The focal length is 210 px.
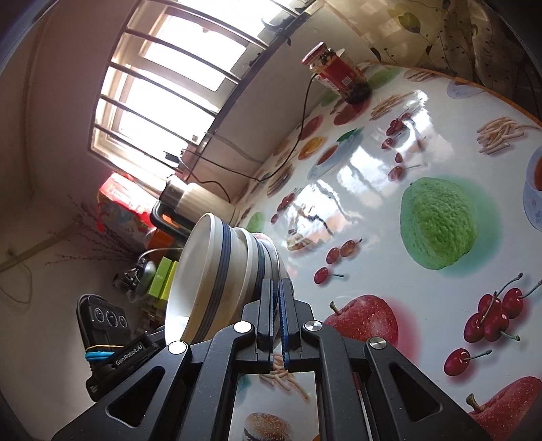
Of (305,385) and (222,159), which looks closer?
(305,385)

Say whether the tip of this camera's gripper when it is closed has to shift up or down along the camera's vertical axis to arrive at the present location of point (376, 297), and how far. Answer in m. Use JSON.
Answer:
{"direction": "down", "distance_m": 0.019}

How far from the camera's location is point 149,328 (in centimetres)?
98.1

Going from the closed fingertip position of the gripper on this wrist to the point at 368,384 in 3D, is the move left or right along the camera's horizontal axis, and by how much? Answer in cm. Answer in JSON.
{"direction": "right", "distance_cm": 3.2}

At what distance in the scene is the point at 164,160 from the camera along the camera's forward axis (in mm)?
721

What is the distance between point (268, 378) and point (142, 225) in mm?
755

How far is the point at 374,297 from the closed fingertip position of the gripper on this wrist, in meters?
0.093

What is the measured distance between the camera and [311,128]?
47.2 cm

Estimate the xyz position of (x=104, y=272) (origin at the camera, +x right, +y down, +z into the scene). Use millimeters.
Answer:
(-1007, 254, 950)

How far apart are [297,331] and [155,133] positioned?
852 mm

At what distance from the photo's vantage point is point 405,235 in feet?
0.508

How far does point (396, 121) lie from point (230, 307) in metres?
0.293

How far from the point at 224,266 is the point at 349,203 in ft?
0.596

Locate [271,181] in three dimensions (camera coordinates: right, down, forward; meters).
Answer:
(0.003, -0.126, 0.520)

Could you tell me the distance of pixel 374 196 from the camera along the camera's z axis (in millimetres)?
207

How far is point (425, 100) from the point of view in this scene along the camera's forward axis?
17.6 cm

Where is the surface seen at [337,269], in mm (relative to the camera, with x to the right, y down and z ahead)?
(70, 41, 208)

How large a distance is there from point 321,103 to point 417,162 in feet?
1.488

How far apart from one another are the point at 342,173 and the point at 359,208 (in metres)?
0.082

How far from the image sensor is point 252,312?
0.293ft

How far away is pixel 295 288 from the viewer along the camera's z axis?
9.81 inches

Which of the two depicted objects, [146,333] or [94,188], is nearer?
[146,333]

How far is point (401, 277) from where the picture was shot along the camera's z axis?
141mm

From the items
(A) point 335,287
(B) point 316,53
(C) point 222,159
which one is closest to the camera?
(A) point 335,287

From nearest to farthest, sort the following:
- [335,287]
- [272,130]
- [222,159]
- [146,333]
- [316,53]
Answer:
1. [146,333]
2. [335,287]
3. [316,53]
4. [272,130]
5. [222,159]

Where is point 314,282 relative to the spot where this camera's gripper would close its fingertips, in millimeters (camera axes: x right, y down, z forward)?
(49, 21, 99)

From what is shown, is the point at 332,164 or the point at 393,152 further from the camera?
the point at 332,164
